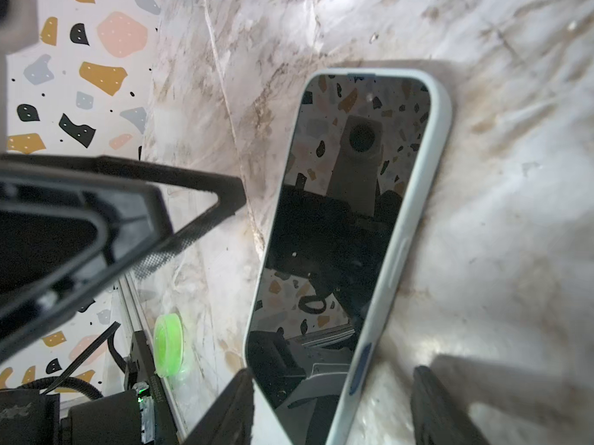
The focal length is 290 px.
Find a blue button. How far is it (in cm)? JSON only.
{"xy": [367, 350], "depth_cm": 10.5}
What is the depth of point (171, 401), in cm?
26.8
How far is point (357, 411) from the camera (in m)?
0.115
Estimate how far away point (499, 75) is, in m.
0.085
